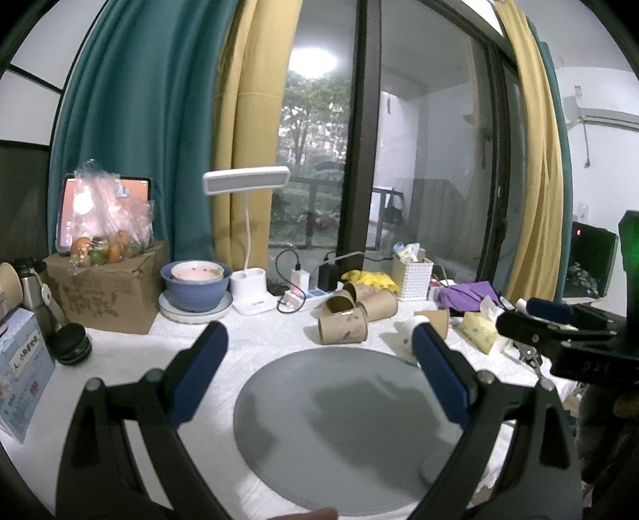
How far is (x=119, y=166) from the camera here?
41.7 centimetres

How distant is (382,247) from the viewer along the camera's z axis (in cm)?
85.4

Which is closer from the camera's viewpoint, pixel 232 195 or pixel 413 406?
pixel 413 406

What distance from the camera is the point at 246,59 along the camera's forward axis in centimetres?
38.7

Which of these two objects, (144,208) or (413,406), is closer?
(413,406)

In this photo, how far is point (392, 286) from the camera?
2.184 ft

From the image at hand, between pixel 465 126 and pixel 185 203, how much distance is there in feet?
3.820

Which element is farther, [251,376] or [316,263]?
[316,263]

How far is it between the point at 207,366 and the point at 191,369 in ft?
0.041

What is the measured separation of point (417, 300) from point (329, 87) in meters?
0.716

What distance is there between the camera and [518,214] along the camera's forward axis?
3.353 ft

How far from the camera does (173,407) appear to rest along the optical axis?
62 mm

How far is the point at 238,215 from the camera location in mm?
535

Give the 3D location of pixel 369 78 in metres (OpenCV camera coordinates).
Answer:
(0.164, -0.568, 0.610)

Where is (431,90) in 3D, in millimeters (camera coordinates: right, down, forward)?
(461, -680, 743)

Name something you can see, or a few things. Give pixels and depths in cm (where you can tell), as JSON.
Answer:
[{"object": "cup", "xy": [407, 334]}, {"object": "mat", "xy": [344, 440], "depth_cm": 23.3}]

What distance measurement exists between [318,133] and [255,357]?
0.634 meters

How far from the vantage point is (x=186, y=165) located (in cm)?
45.8
